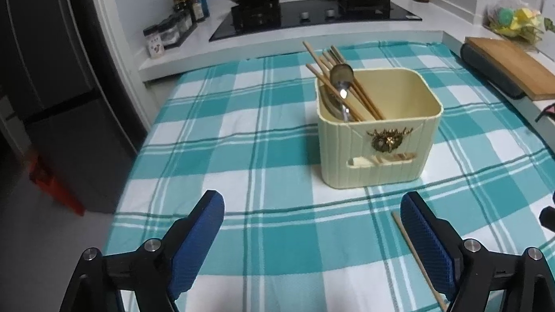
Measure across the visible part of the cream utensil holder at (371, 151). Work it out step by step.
Physical size ≈ 17.3 cm
Edges: (377, 68), (385, 183)
Apparent size = √((385 − 377)² + (183 − 68)²) = 115 px
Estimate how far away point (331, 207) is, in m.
0.328
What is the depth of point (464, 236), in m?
0.264
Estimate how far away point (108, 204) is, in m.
1.014
